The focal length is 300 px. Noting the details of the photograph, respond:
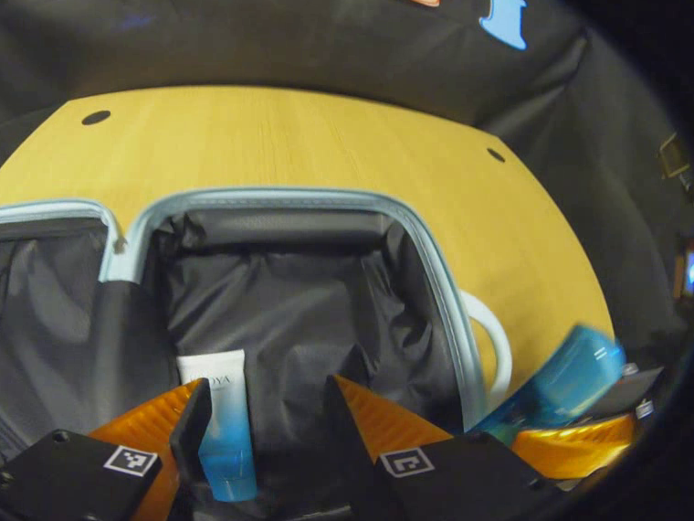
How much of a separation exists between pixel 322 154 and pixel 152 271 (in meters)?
0.300

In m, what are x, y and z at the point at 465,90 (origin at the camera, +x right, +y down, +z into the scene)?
(0.333, -0.470, 0.576)

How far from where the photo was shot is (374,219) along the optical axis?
0.245m

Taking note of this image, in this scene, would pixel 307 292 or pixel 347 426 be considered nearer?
pixel 347 426

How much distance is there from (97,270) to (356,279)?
214 mm

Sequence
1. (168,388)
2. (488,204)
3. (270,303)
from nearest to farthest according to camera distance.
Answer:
(168,388) → (270,303) → (488,204)

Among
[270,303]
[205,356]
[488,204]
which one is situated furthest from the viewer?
[488,204]

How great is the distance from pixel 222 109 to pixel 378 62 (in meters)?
0.340

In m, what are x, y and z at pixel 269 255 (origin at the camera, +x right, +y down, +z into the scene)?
(-0.065, -0.005, 0.242)

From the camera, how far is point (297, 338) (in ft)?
0.701

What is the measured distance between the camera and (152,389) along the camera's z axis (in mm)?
125

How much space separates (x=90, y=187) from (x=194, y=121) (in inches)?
7.89

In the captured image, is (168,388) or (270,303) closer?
(168,388)

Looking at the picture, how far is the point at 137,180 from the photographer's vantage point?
0.258 metres

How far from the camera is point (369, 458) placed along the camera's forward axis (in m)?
0.073

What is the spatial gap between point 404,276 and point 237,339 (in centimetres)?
14.6

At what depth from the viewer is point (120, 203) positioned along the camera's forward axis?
235 millimetres

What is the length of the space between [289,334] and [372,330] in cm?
7.1

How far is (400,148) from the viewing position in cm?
46.7

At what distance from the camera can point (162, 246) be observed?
19.0 centimetres

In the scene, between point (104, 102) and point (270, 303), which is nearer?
point (270, 303)

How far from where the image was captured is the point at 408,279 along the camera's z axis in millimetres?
240

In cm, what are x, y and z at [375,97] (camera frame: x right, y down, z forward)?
(8.9, -40.6, 56.0)
